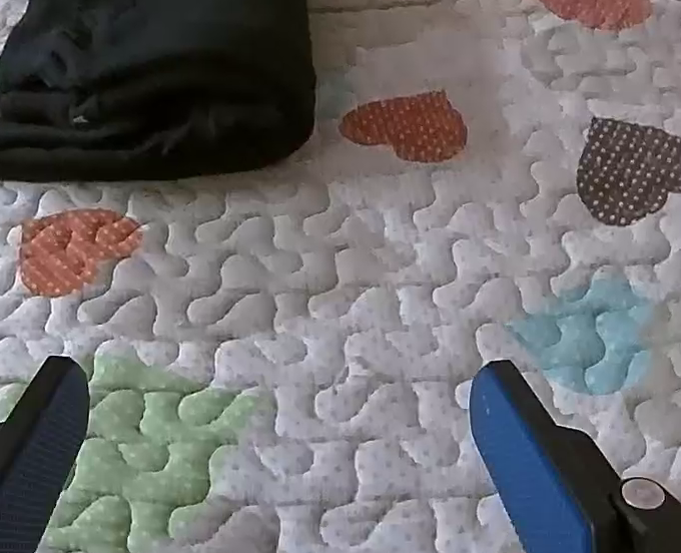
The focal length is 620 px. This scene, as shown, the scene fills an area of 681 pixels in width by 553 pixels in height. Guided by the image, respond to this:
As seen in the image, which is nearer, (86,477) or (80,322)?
(86,477)

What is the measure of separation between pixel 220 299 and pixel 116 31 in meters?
0.15

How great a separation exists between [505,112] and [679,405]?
17.6cm

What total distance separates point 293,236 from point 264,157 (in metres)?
0.04

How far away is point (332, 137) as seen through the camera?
0.30 m

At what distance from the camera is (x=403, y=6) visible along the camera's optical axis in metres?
0.37

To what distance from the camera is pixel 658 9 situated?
13.23 inches

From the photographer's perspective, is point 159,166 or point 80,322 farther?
point 159,166

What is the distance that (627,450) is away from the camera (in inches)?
7.15

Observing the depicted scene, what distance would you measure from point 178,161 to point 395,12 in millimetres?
190

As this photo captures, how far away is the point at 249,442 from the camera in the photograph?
0.650ft

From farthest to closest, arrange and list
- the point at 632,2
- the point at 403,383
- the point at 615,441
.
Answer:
the point at 632,2 > the point at 403,383 > the point at 615,441

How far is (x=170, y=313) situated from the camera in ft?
0.77

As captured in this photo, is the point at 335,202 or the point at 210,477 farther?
the point at 335,202

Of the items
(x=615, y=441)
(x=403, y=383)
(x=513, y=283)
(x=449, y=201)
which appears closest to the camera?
(x=615, y=441)

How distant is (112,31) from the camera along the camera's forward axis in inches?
11.02

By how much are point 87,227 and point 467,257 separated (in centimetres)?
16.9

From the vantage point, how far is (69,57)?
27.1cm

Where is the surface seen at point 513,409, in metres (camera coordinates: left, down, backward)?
(-0.030, 0.023, -0.102)

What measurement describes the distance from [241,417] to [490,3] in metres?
0.30

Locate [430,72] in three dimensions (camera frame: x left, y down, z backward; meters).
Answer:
(-0.052, -0.113, -0.330)

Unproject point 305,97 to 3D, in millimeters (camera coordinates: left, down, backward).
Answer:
(15, -79, -265)

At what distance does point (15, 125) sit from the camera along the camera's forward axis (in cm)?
27.6
